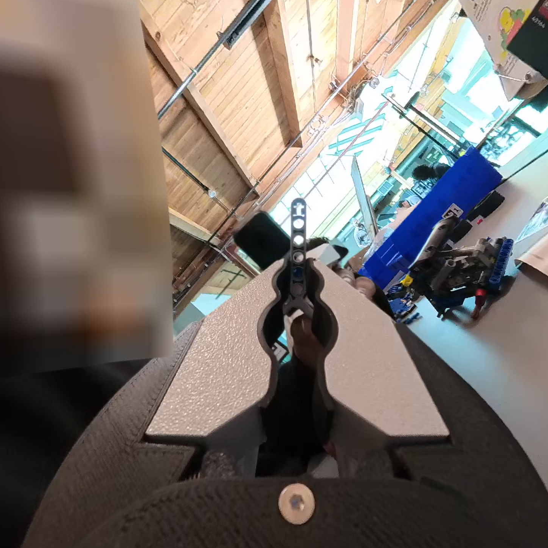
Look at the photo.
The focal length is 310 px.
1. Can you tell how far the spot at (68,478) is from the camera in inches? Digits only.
2.3
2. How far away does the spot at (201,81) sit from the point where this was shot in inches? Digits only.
137.8
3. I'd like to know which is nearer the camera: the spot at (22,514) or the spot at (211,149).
spot at (22,514)
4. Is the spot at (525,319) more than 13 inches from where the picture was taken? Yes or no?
No.
